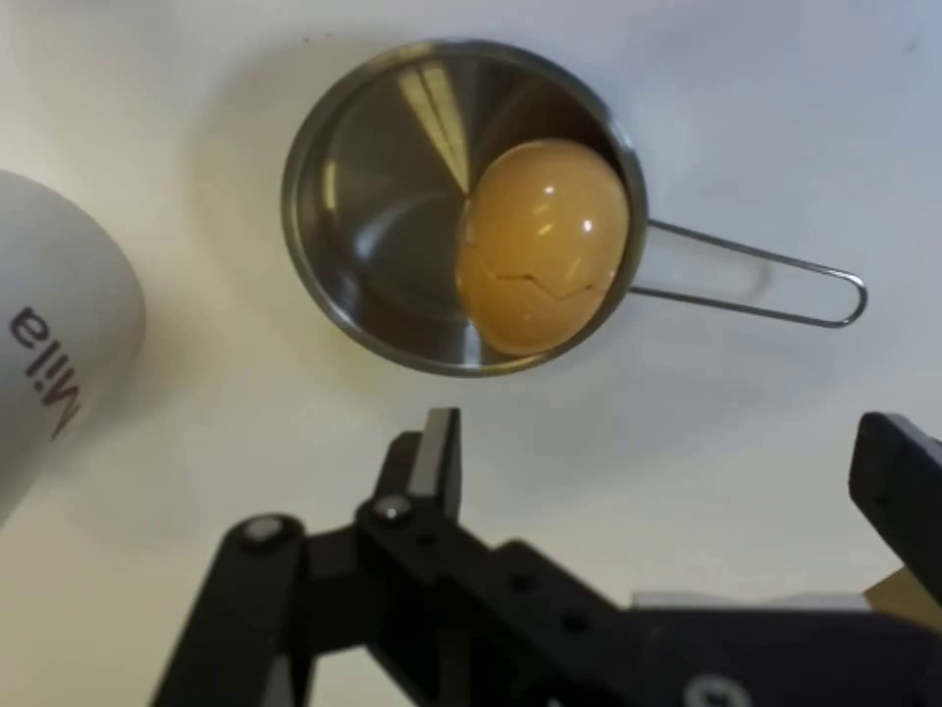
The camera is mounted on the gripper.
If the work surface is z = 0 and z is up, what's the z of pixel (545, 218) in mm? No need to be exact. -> 35
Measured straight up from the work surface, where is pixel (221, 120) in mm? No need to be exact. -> 0
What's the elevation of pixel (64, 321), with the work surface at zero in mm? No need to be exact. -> 36
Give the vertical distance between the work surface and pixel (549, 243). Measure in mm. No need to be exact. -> 38
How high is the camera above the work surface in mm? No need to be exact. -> 205
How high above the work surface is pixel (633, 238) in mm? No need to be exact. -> 22
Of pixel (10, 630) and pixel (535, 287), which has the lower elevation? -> pixel (10, 630)
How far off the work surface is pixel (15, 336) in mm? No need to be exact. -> 52
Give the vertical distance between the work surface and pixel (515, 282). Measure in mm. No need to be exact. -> 40
